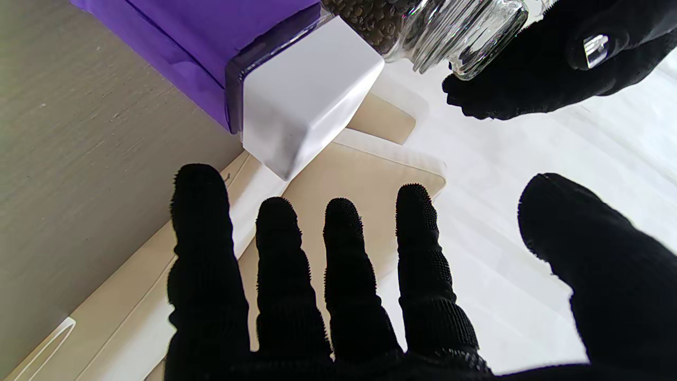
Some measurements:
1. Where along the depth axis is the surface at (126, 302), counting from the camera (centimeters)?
~40.9 cm
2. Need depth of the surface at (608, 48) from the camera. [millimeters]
~139 mm
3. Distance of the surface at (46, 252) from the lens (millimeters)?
~252 mm
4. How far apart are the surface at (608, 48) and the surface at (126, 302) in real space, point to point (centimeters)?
~56.8 cm
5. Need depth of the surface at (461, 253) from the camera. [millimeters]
~450 mm
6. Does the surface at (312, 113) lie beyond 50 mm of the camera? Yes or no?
Yes
